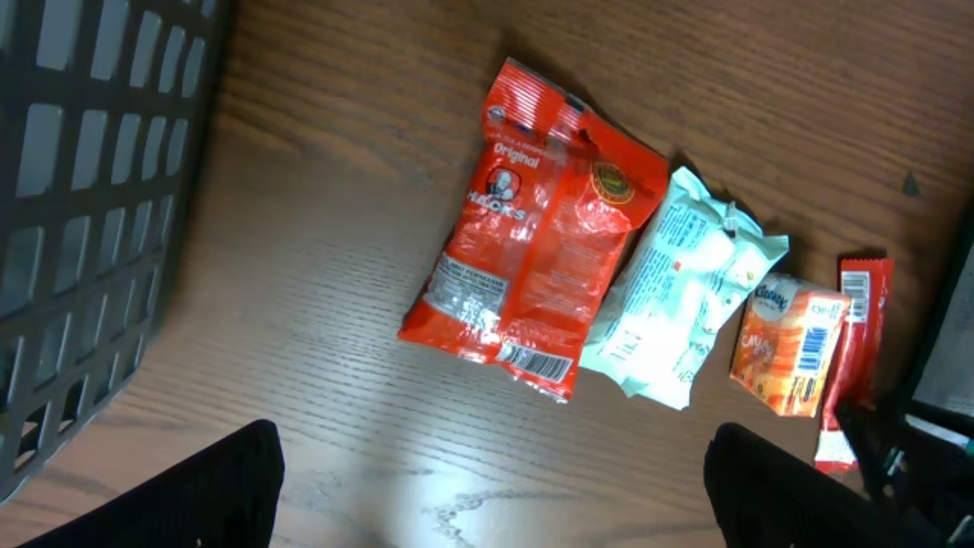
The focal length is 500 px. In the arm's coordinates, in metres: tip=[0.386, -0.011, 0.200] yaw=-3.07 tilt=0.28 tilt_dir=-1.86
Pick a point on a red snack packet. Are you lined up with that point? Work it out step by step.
Red snack packet: at (863, 273)
Going straight down, the gripper lands at: (455, 274)
Offset right in the image ≈ 0.263 m
Offset up in the image ≈ -0.007 m
Image right, in the arm's axes = (cos(yaw), sin(yaw)) = (cos(-3.07), sin(-3.07)) = (-0.997, -0.072)
Image up, in the arm's axes = (-sin(yaw), cos(yaw)) = (0.072, -0.997)
Move = offset right × image right + offset up × image up = 0.263 × (-0.997, -0.072) + (-0.007) × (0.072, -0.997) = (-0.263, -0.012) m
New position = tip + move = (0.386, -0.011) + (-0.263, -0.012) = (0.123, -0.023) m
Distance to move = √((-0.263)² + (-0.012)²) = 0.263 m
Lined up (within 0.02 m)? 0.263 ≥ 0.02, so no
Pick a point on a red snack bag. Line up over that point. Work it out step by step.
Red snack bag: at (566, 191)
Going straight down, the gripper lands at: (455, 274)
Offset right in the image ≈ 0.058 m
Offset up in the image ≈ 0.044 m
Image right, in the arm's axes = (cos(yaw), sin(yaw)) = (cos(-3.07), sin(-3.07)) = (-0.997, -0.072)
Image up, in the arm's axes = (-sin(yaw), cos(yaw)) = (0.072, -0.997)
Move = offset right × image right + offset up × image up = 0.058 × (-0.997, -0.072) + 0.044 × (0.072, -0.997) = (-0.055, -0.048) m
New position = tip + move = (0.386, -0.011) + (-0.055, -0.048) = (0.331, -0.059) m
Distance to move = √((-0.055)² + (-0.048)²) = 0.073 m
Lined up before moving (within 0.02 m)? 0.073 ≥ 0.02, so no
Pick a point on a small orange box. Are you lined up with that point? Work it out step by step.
Small orange box: at (796, 311)
Going straight down, the gripper lands at: (455, 274)
Offset right in the image ≈ 0.187 m
Offset up in the image ≈ -0.019 m
Image right, in the arm's axes = (cos(yaw), sin(yaw)) = (cos(-3.07), sin(-3.07)) = (-0.997, -0.072)
Image up, in the arm's axes = (-sin(yaw), cos(yaw)) = (0.072, -0.997)
Move = offset right × image right + offset up × image up = 0.187 × (-0.997, -0.072) + (-0.019) × (0.072, -0.997) = (-0.188, 0.005) m
New position = tip + move = (0.386, -0.011) + (-0.188, 0.005) = (0.198, -0.006) m
Distance to move = √((-0.188)² + 0.005²) = 0.188 m
Lined up (within 0.02 m)? 0.188 ≥ 0.02, so no
